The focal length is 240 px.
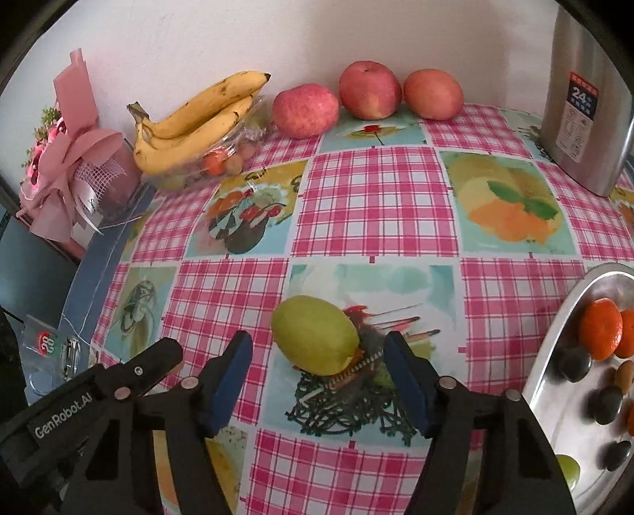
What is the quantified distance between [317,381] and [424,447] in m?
0.077

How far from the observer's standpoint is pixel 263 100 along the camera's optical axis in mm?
254

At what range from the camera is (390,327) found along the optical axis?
0.458 ft

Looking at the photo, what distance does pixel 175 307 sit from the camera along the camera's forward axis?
199 millimetres

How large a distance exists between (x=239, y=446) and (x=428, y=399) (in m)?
0.131

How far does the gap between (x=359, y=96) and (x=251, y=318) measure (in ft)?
0.837

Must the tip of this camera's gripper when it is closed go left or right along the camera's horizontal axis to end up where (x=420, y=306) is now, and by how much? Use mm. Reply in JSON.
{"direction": "right", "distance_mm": 63}

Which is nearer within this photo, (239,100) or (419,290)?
(419,290)

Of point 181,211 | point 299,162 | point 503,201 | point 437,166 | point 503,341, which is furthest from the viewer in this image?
point 181,211

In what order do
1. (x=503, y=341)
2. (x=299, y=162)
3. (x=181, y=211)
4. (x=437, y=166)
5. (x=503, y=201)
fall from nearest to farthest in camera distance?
(x=503, y=341) < (x=503, y=201) < (x=437, y=166) < (x=299, y=162) < (x=181, y=211)

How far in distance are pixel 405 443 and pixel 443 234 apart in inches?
5.42

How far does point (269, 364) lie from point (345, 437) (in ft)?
0.223

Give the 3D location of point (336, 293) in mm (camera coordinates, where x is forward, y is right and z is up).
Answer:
(160, 14, -14)

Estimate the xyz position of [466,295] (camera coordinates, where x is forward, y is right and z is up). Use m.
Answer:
(0.132, 0.095, -0.014)

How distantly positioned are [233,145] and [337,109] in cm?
12.6

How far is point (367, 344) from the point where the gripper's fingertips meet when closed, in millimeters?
32

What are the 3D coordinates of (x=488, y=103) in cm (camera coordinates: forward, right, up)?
(21.3, 24.3, 23.9)

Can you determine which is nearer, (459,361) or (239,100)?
(459,361)

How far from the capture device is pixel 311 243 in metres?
0.183

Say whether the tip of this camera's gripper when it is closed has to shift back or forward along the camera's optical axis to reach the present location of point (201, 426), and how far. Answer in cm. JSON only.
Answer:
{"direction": "back", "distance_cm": 7.2}

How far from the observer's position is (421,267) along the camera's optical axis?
14.9 cm

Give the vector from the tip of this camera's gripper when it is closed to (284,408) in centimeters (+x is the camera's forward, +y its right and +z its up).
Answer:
(0.5, -2.1, -4.8)

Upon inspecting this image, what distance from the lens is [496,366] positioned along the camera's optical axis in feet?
0.349

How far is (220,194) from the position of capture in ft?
0.837

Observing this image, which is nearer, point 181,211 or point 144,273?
point 144,273

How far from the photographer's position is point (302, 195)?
0.210m

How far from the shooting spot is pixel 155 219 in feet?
0.927
